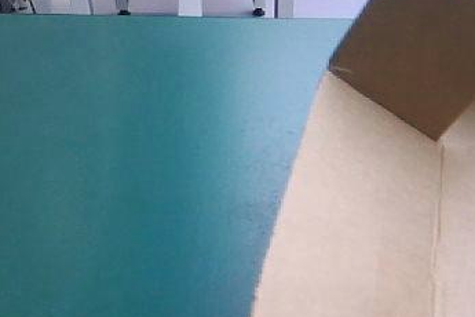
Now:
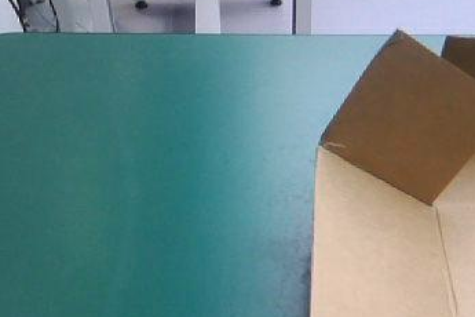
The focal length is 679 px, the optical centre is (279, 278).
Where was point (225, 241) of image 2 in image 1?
[201, 204]
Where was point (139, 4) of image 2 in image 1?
[122, 12]
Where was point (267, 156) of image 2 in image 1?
[245, 127]
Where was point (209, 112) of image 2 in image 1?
[187, 87]
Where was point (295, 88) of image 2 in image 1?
[273, 67]
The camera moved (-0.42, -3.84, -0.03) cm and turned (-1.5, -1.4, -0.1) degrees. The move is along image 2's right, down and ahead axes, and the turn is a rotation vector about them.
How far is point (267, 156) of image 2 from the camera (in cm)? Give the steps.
Same point in image 1: (245, 127)
Lens distortion: small
Corrected for the turn = (245, 127) rotated by (1.5, 1.4, 0.1) degrees = (262, 108)
Parallax in y = 108 - 156 = -48 px
Pixels from centre = 108 - 278 = -170 px
Depth = (focal length * move down - pixels from centre * move ahead) / parallax = (679 * (-3.84) - (-170) * (-0.03)) / (-48) = (-2607.36 - 5.1) / (-48) = -2612.46 / (-48) = 54.4 cm
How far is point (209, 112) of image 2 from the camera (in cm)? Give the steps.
Same point in image 1: (187, 87)
Lens distortion: small
Corrected for the turn = (187, 87) rotated by (1.5, 1.4, 0.1) degrees = (204, 68)
Parallax in y = 68 - 112 = -44 px
Pixels from centre = 68 - 278 = -210 px
Depth = (focal length * move down - pixels from centre * move ahead) / parallax = (679 * (-3.84) - (-210) * (-0.03)) / (-44) = (-2607.36 - 6.3) / (-44) = -2613.66 / (-44) = 59.4 cm
